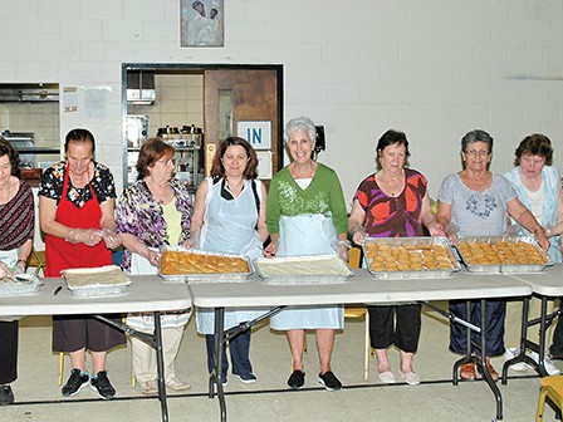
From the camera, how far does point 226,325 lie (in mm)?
4264

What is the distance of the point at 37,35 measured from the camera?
6729mm

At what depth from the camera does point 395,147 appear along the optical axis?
13.7 ft

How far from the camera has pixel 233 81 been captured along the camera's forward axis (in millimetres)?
7143

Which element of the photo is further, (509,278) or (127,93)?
(127,93)

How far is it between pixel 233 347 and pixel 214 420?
0.67 metres

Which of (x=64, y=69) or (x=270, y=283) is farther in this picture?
(x=64, y=69)

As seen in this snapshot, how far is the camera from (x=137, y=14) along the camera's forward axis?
22.5 ft

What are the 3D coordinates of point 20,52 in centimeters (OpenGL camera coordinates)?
(-231, 141, -672)

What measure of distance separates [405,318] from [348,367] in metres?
0.68

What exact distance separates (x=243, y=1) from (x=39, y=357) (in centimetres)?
371

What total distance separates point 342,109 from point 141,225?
11.9ft

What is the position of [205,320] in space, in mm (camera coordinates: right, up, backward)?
(-419, -606, -4219)

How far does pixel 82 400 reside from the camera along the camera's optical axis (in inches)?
159

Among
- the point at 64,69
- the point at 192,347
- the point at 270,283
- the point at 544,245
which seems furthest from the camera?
the point at 64,69

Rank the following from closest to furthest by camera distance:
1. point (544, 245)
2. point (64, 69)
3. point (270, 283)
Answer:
point (270, 283) < point (544, 245) < point (64, 69)

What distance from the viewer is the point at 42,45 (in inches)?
266

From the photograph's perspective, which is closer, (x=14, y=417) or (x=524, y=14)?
(x=14, y=417)

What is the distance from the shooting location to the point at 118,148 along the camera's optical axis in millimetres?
6941

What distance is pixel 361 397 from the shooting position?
4201mm

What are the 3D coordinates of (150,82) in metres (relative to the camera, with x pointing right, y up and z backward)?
(-1.45, 1.43, -8.45)

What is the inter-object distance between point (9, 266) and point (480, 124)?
198 inches

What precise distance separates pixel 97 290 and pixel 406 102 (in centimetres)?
471
